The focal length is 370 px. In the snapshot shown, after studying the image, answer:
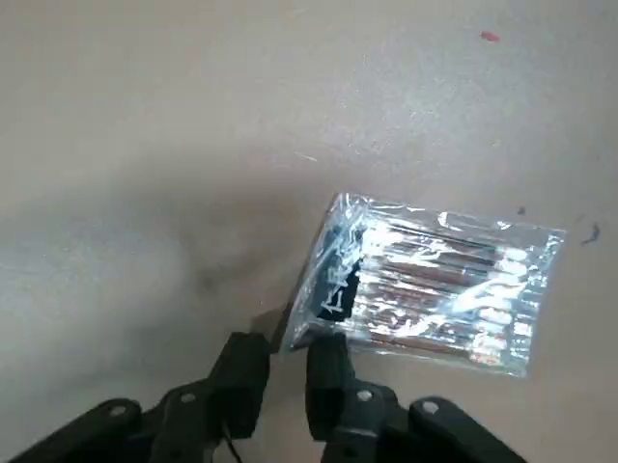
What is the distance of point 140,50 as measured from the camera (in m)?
0.156

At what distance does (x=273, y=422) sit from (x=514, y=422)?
122 mm

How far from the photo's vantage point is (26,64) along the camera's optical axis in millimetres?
156

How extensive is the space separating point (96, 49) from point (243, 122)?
6.8 cm

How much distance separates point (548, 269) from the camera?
0.578ft

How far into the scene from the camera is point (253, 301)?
175 millimetres

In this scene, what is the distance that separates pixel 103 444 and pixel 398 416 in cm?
7.1

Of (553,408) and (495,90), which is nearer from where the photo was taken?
(495,90)

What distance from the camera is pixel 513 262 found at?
0.175 meters

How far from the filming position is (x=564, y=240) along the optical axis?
17.4cm

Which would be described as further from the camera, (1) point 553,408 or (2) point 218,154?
(1) point 553,408

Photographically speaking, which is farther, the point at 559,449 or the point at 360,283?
the point at 559,449

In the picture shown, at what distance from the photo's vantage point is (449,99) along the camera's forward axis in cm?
16.3

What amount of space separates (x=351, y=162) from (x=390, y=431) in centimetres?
11.0

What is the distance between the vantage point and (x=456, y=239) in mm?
172

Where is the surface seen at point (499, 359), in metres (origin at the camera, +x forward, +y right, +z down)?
(0.182, 0.092, 0.061)

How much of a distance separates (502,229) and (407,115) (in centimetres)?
6.8

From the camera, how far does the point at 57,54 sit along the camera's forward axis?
0.156m

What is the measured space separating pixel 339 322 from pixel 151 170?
0.358ft

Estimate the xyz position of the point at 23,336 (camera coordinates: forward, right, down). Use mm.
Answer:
(175, -136, 48)

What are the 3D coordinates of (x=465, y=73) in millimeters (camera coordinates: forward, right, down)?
(161, 67, -70)
